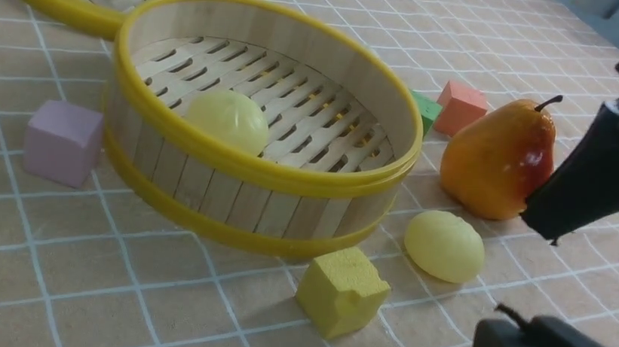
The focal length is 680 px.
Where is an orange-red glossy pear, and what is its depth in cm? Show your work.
Pixel: (494, 156)
Endpoints: (491, 220), (503, 106)
Size in the image = √((503 − 491)² + (220 − 106)²) = 115 px
Physical size ≈ 8.7 cm
Distance from the camera = focal length × physical size ÷ size in the image = 680 × 8.7 ÷ 115 = 51.4 cm
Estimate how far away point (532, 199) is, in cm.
43.5
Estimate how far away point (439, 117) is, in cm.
63.1
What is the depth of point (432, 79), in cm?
72.8
